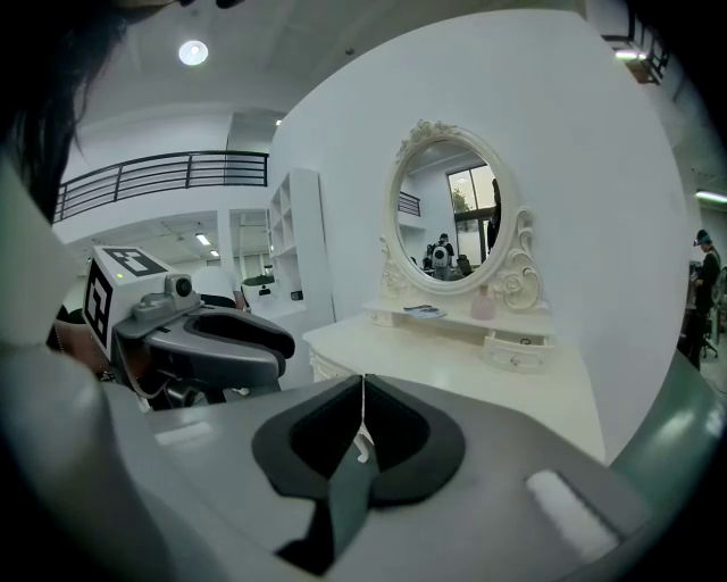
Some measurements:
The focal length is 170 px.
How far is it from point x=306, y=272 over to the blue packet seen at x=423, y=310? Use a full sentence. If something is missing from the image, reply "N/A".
The distance separating point x=306, y=272 and the blue packet seen at x=423, y=310 is roughly 977 millimeters.
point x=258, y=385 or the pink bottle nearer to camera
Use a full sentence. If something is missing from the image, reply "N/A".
Looking at point x=258, y=385 and the pink bottle, what sits nearer the lens is point x=258, y=385.
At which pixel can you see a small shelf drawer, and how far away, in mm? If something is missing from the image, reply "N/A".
x=517, y=356, 305 millimeters
